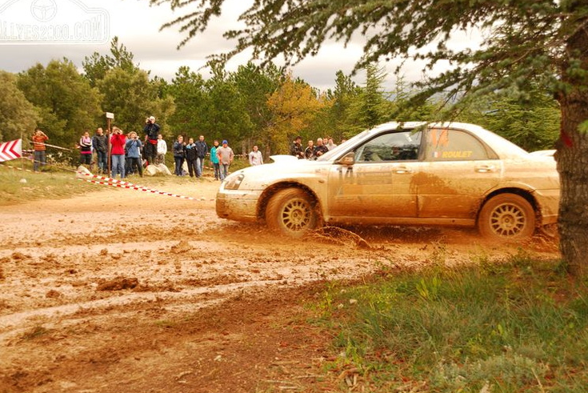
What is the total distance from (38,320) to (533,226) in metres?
6.40

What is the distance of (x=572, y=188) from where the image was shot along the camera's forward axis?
4.66 m

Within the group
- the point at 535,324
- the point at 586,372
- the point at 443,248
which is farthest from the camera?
the point at 443,248

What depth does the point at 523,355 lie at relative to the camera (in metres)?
3.42

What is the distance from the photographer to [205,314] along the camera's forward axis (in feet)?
15.6

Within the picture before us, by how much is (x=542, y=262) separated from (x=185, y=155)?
2235 cm

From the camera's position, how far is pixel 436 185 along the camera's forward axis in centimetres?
807

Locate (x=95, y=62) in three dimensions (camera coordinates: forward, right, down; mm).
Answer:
(73995, -26158, -17615)

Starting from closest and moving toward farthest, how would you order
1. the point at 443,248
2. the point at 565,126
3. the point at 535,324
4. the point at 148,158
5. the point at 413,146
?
the point at 535,324, the point at 565,126, the point at 443,248, the point at 413,146, the point at 148,158

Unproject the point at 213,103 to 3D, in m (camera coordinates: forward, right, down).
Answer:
(61.87, -8.90, -10.22)

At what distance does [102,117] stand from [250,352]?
60.8 m

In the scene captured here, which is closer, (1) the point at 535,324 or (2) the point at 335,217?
(1) the point at 535,324

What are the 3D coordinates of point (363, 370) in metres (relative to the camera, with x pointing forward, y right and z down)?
(3.48, 0.43, 1.08)

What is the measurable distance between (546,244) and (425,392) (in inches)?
210

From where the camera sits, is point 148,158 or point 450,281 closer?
point 450,281

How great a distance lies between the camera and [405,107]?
413cm

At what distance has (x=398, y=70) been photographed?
4.36 meters

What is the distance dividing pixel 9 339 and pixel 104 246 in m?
3.95

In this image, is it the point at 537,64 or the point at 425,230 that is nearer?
the point at 537,64

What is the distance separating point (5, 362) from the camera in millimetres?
3712

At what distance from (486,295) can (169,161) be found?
5384 centimetres

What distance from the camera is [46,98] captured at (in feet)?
183

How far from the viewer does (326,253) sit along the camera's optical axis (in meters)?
7.64
